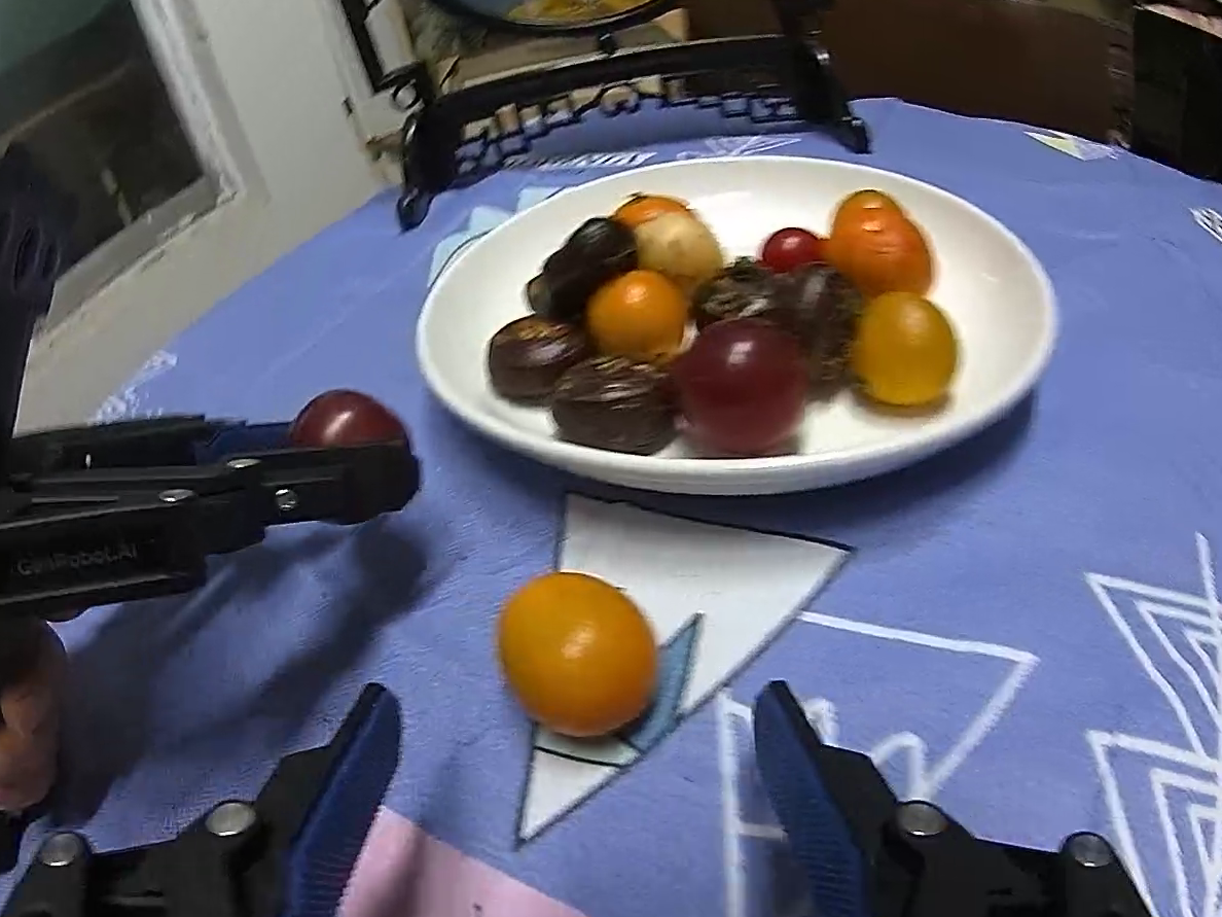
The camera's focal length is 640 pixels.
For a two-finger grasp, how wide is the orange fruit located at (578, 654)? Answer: About 3.6 centimeters.
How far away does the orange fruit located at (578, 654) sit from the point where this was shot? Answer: The orange fruit located at (578, 654) sits about 13.1 centimeters away.
